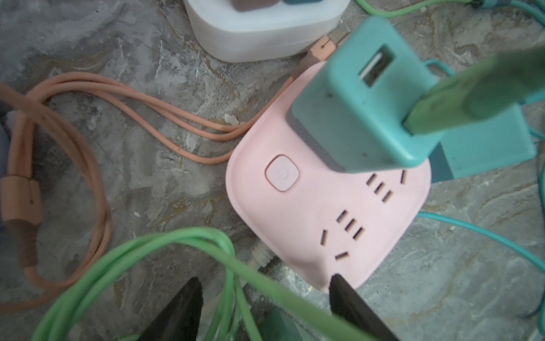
### Between the surface at <297, 247> and the pink socket at <309, 212>, how far is it? Tell me briefly.
Approximately 1.7 centimeters.

### Compute the depth of the pink socket at <309, 212> in camera coordinates. Tell me briefly.
Approximately 10.2 centimeters.

### Estimate the distance between the camera and the surface at <359, 223>. Tell me briefly.
That's 10.6 centimeters.

### I need to know: is the surface at <89, 326> over 22 centimeters from the camera?
no

### Check if the surface at <455, 196> is closer to camera than the surface at <297, 247>.
no

### Please tell me whether the surface at <486, 299> or the surface at <195, 178> is farther from the camera. Tell me briefly.
the surface at <486, 299>

### How far is the surface at <378, 230> from where the picture was taken? Tell me briefly.
10.8 centimeters, roughly.

